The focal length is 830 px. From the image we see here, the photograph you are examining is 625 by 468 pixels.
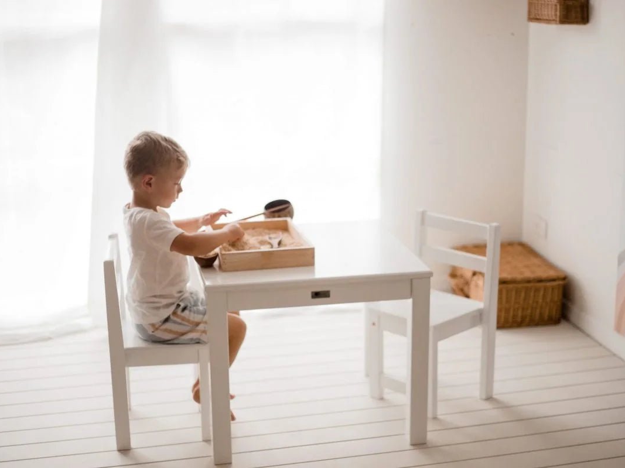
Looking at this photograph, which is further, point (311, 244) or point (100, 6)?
point (100, 6)

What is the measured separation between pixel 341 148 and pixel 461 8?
32.0 inches

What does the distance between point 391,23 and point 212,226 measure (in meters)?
1.43

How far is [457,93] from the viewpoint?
12.3 ft

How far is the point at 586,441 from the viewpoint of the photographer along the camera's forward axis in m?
2.60

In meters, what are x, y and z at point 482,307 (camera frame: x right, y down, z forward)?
(0.58, 0.25, 2.83)

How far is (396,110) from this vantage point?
146 inches

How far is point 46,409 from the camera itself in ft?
9.53

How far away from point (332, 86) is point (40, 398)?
1753 mm

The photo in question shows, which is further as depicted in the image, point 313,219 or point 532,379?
point 313,219

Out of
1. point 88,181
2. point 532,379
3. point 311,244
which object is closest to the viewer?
point 311,244

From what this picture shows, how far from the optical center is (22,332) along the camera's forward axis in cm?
357

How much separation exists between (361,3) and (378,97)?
1.34 ft

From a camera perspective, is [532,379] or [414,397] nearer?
[414,397]

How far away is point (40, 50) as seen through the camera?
3.45 metres

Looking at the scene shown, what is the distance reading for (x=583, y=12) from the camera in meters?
3.26

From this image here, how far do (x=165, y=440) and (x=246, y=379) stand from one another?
1.69 feet

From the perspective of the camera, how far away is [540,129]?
371cm

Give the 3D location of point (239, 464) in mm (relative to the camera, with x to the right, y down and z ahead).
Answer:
(-220, 696, 2502)

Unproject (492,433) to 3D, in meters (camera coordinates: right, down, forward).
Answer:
(0.58, 0.64, 2.66)

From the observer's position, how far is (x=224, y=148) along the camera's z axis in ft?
11.9

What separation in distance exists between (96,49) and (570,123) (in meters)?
2.02

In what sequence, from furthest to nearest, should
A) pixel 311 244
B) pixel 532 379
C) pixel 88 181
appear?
pixel 88 181
pixel 532 379
pixel 311 244
